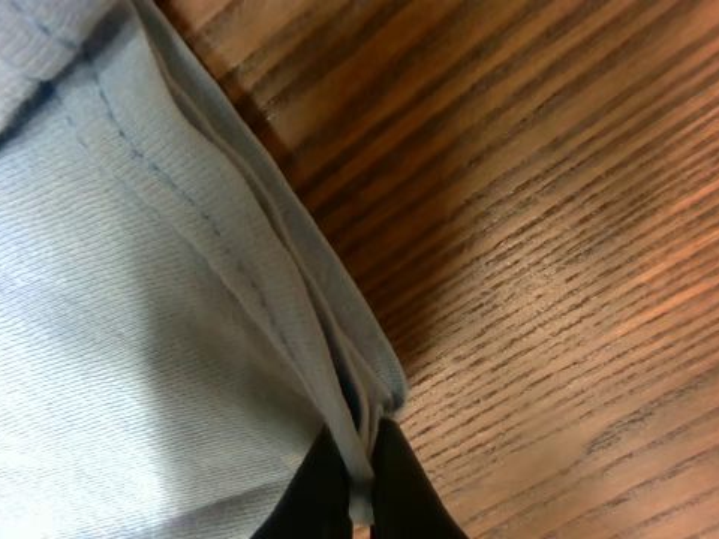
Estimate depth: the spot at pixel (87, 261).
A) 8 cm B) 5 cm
A
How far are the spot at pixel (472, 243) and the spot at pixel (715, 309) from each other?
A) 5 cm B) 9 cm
A
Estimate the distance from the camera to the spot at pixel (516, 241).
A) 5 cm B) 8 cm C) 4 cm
B
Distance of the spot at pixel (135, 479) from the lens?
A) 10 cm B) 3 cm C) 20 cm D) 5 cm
A
